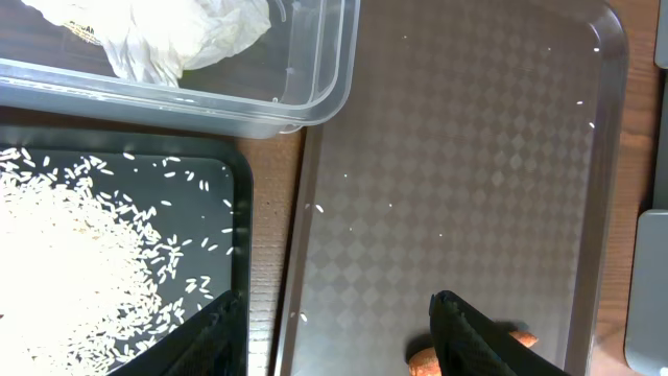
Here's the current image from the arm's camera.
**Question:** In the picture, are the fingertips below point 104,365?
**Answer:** No.

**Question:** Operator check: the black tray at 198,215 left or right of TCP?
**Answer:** Left.

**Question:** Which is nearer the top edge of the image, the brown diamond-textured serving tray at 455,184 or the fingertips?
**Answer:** The brown diamond-textured serving tray at 455,184.

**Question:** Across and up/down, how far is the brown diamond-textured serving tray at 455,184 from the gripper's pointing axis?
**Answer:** Right by 100 millimetres, down by 50 millimetres.

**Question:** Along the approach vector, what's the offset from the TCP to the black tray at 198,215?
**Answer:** 122 millimetres.

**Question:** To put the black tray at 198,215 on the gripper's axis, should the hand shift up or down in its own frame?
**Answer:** Down.

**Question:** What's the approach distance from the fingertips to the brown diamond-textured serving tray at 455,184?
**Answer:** 186 millimetres.

